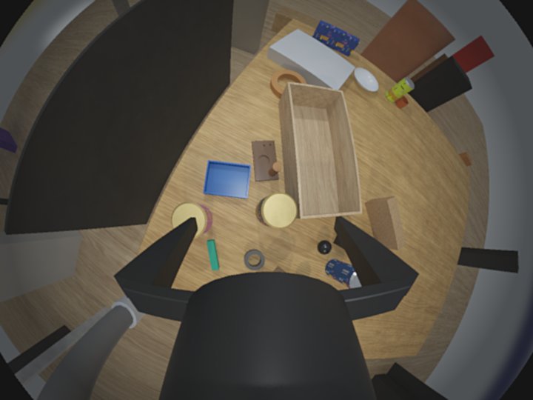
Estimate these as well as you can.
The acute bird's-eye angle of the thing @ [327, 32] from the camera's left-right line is 16°.
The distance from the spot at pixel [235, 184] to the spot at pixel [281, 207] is 15 cm.
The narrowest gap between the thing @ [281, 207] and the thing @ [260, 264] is 6 cm.
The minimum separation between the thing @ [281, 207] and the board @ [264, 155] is 4 cm.
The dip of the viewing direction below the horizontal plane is 79°.
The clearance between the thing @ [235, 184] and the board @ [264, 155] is 1 cm.
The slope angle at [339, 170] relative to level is 90°.
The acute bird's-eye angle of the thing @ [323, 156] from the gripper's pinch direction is 87°.
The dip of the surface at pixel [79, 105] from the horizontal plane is 90°.
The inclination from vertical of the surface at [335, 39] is 0°.
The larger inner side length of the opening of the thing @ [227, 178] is 10 cm.
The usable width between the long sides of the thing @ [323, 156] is 15 cm.
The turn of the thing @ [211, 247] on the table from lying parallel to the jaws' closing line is 82°.
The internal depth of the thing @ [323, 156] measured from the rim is 10 cm.
